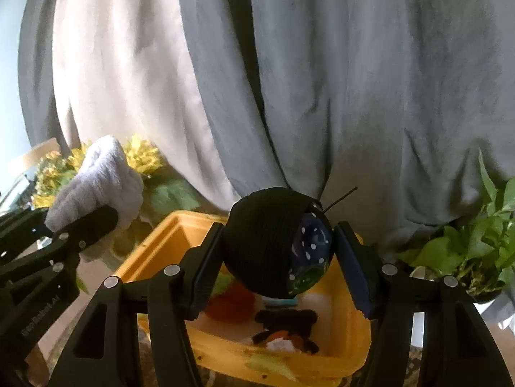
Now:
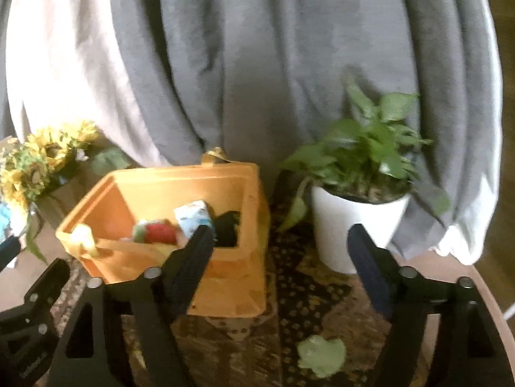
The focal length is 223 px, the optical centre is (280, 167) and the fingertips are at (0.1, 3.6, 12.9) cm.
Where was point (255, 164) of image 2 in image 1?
[359, 235]
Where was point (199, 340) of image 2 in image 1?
out of view
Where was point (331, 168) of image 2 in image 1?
[451, 266]
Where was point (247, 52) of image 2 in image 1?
[376, 105]
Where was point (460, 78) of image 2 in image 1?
out of view
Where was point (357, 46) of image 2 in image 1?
[490, 118]
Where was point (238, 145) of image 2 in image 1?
[340, 208]
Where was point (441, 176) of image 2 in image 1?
out of view
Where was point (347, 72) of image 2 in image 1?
[475, 147]
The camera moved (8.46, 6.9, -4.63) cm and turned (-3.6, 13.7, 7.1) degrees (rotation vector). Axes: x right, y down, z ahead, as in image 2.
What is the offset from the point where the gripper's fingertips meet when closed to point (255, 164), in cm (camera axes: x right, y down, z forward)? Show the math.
In image 1: (359, 235)
Lens distortion: too large to triangulate
Depth ≈ 34.9 cm
Right of the camera = (x - centre x) * depth / focal length = (255 - 280) * 34.9 / 223 = -3.9 cm
Down from the camera = (y - centre y) * depth / focal length = (164 - 167) * 34.9 / 223 = -0.5 cm
Offset = (right, down, depth) - fingertips = (-3.9, -0.5, 34.9) - (0.1, 3.6, 12.9) = (-4.0, -4.1, 22.0) cm
Would the fingertips close on that exact spot? no
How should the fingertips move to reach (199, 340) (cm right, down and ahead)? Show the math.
In image 1: out of view, so can't triangulate
Depth ≈ 21.3 cm
Right of the camera ≈ -10.7 cm
Down from the camera ≈ 22.8 cm
Offset = (right, down, depth) - fingertips = (-10.7, 22.8, 21.3) - (0.1, 3.6, 12.9) = (-10.8, 19.2, 8.4) cm
Would the fingertips close on that exact spot? no
